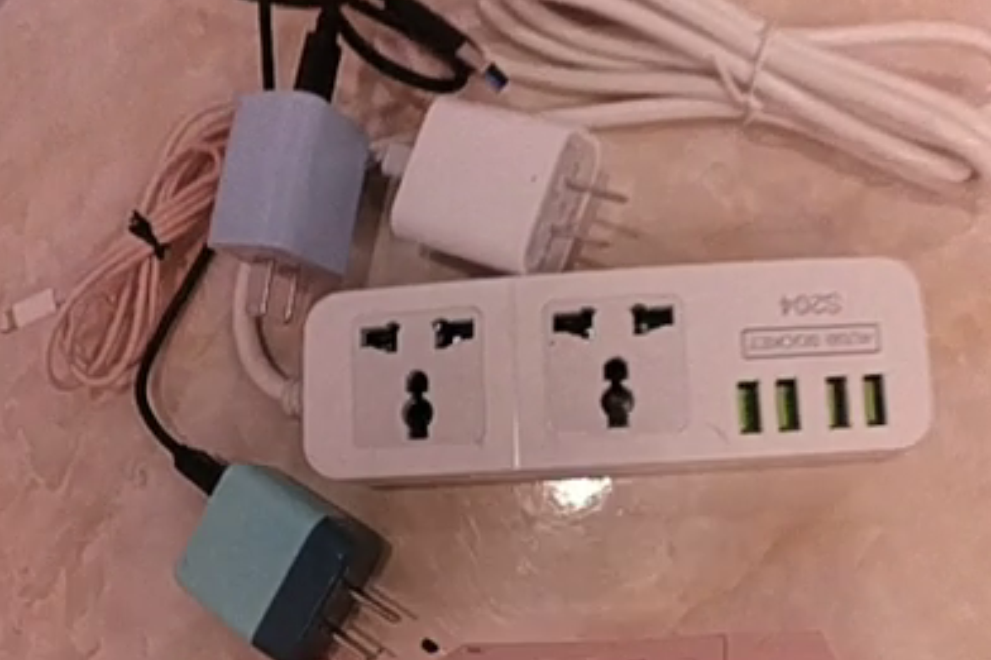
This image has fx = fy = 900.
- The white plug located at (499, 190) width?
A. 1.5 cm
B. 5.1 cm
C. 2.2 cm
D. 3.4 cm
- B. 5.1 cm
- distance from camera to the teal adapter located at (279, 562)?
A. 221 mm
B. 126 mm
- A. 221 mm
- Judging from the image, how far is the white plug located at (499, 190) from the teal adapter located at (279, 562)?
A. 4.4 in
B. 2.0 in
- A. 4.4 in
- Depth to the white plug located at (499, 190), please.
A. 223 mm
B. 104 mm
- A. 223 mm
